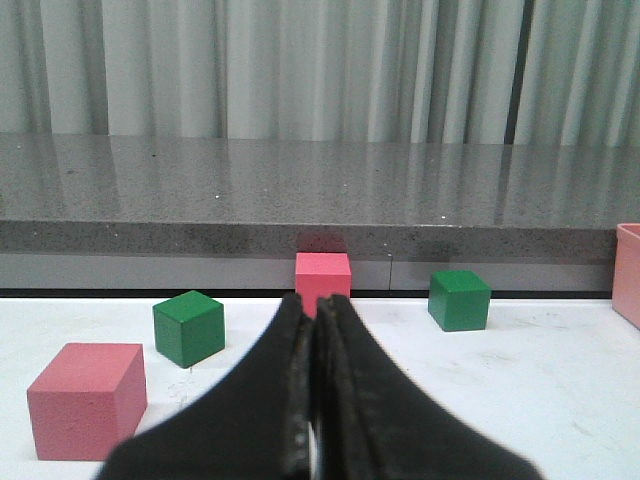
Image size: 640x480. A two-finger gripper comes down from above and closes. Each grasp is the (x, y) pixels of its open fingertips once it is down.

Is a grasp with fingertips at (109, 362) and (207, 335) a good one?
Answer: No

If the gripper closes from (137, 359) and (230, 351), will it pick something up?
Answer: No

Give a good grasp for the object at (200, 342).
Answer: [[148, 332], [232, 328]]

